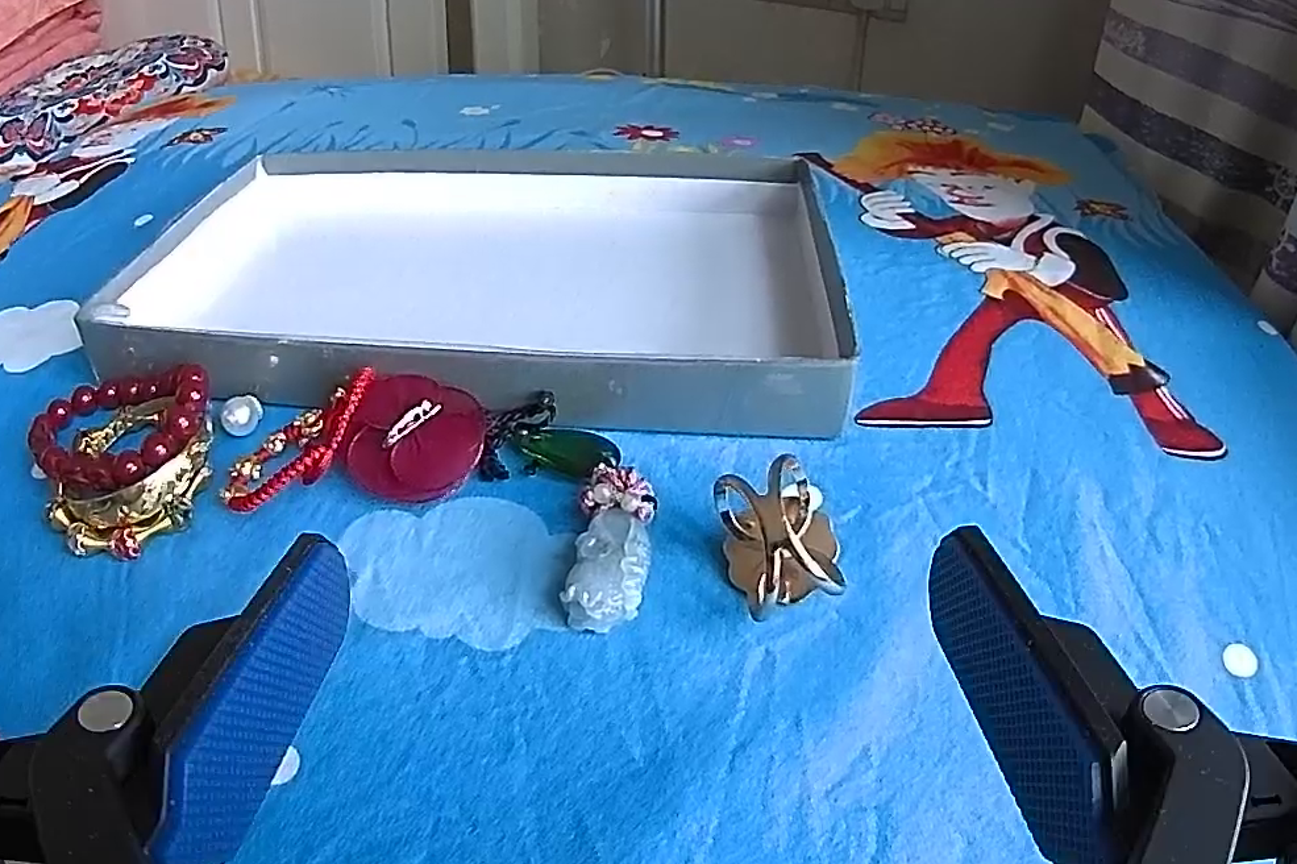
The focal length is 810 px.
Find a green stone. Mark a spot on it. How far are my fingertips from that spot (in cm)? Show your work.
Where the fingertips would meet: at (649, 554), depth ≈ 12.9 cm
Green stone: at (558, 449), depth ≈ 25.3 cm
Ahead = object depth - fingertip depth = 25.3 - 12.9 = 12.4 cm
Right of the fingertips ≈ -2.7 cm
Down from the fingertips ≈ 0.1 cm
Total distance = √(ahead² + right² + down²) = √(12.4² + (-2.7)² + 0.1²) = 12.7 cm
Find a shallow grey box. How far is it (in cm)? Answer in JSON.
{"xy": [647, 289], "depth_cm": 33.8}
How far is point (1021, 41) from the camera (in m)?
0.80
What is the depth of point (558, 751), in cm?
17.0
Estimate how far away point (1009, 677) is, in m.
0.08
